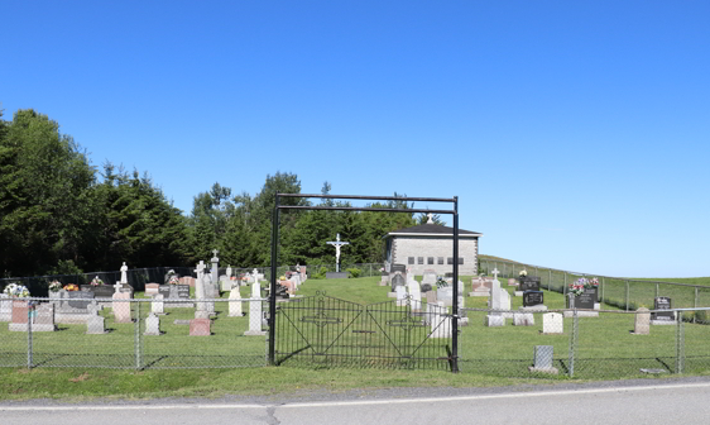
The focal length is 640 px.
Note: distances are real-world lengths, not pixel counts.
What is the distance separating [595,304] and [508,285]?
15.5m

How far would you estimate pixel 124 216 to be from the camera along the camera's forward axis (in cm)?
5227

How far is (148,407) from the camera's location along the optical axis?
9887 millimetres

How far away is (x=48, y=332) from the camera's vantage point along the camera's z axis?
64.7ft

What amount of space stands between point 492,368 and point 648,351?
5.98 metres

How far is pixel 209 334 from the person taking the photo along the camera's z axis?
753 inches

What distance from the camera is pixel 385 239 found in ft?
199

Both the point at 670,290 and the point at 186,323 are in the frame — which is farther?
the point at 670,290

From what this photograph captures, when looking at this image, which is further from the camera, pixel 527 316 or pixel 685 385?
pixel 527 316

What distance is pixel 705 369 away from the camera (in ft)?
45.0

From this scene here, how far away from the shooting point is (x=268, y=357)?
535 inches

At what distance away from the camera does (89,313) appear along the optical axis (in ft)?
71.0

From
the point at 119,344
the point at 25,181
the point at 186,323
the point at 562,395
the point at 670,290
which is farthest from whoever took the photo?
the point at 25,181

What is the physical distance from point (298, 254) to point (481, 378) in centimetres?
5914

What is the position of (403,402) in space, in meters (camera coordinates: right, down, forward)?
(0.78, 3.03, 10.29)

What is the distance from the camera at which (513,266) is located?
50.6 meters

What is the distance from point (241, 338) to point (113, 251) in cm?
3728

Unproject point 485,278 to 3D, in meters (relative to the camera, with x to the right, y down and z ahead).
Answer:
(7.85, 3.98, 38.72)

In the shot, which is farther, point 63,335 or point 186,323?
point 186,323

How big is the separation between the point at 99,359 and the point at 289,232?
63490mm

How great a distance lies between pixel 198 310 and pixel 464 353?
1167 centimetres

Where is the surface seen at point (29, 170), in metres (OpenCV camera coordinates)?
(-23.08, -3.00, 45.54)

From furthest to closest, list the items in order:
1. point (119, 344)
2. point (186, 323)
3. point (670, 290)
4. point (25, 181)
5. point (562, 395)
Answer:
1. point (25, 181)
2. point (670, 290)
3. point (186, 323)
4. point (119, 344)
5. point (562, 395)
